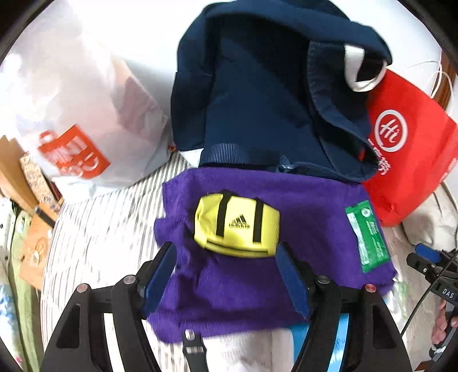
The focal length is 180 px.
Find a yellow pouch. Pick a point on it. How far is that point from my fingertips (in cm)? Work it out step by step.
Where the fingertips would meet: pixel (225, 244), depth ~ 13.1 cm
Yellow pouch: pixel (231, 225), depth ~ 22.1 cm
Forward = object depth - fingertip depth = 22.1 - 13.1 = 9.0 cm
Right of the fingertips ~ 0.7 cm
Down from the fingertips ~ -0.1 cm
Straight-line distance = sqrt(forward**2 + right**2 + down**2) = sqrt(9.0**2 + 0.7**2 + (-0.1)**2) = 9.0 cm
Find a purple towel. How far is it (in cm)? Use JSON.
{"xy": [213, 295], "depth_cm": 18.2}
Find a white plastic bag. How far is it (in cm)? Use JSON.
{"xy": [105, 120], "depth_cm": 14.6}
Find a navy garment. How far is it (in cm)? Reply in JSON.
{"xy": [260, 78], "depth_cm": 22.2}
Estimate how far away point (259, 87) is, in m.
0.24
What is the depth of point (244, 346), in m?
0.15
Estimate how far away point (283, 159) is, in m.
0.27
